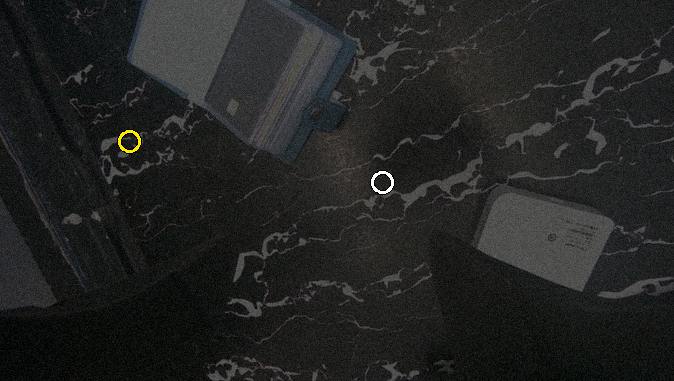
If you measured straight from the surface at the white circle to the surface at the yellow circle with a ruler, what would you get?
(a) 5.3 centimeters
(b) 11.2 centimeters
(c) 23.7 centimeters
c
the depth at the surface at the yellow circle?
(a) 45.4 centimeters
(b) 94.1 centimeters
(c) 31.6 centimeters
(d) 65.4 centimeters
c
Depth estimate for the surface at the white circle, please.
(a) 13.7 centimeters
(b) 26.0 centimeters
b
